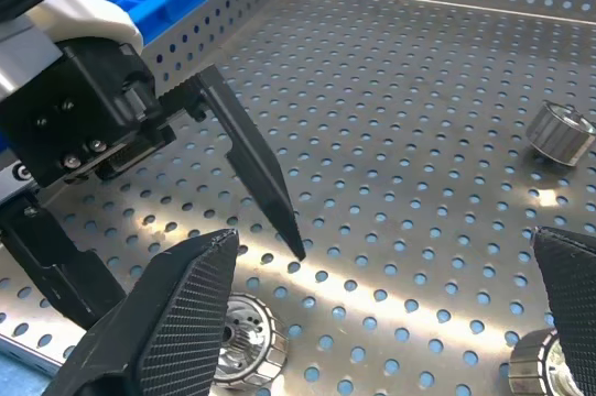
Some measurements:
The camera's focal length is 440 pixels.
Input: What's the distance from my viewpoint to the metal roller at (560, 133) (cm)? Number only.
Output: 25.9
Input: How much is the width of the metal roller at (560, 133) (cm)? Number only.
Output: 3.6
